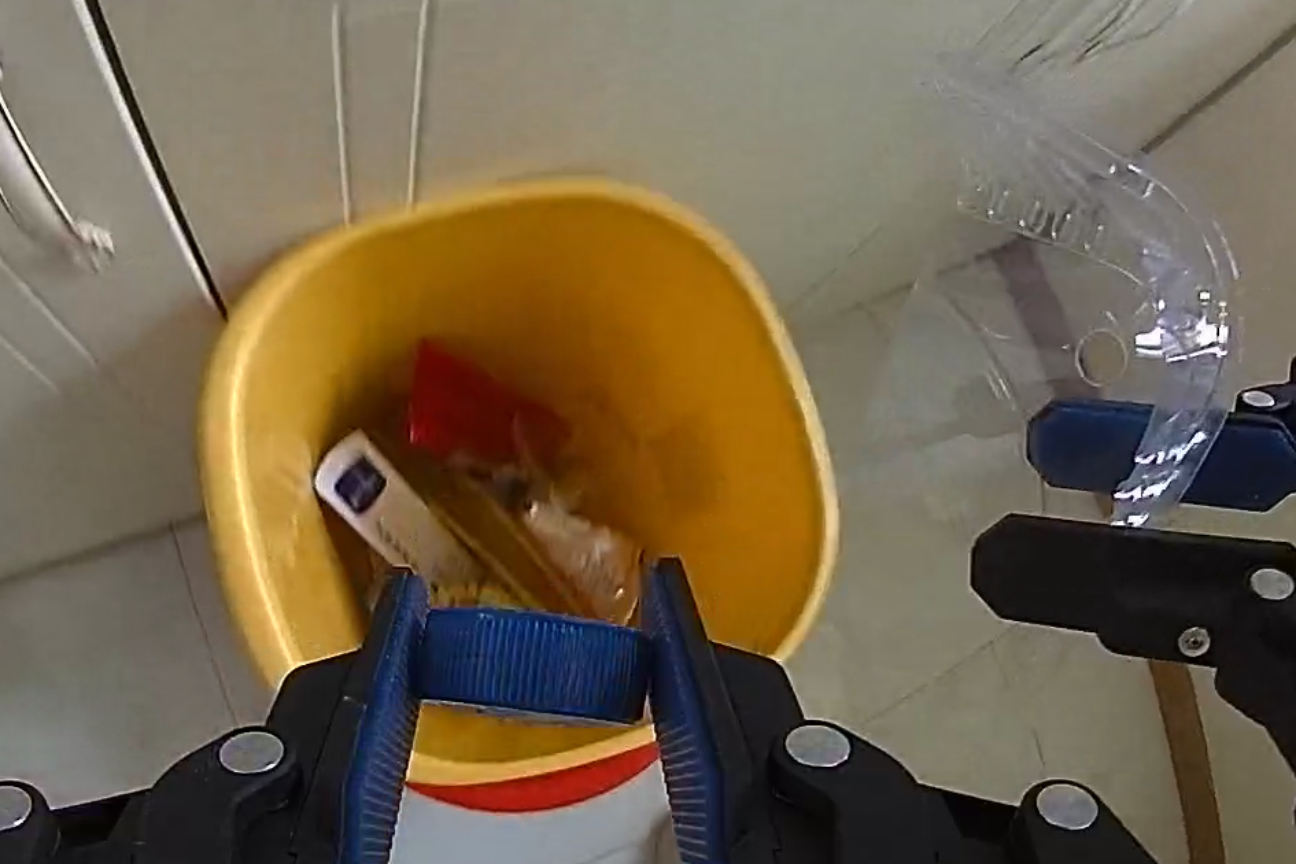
Is the red packet narrow enough for the robot's fingers, which open to 23 millimetres? True or false?
False
In the wrist camera's frame, what's the left/right, up/down and forward/back translation from the yellow bin at 582,291 to the red packet at 468,414? In mm, please.
Left by 57 millimetres / down by 60 millimetres / forward by 45 millimetres
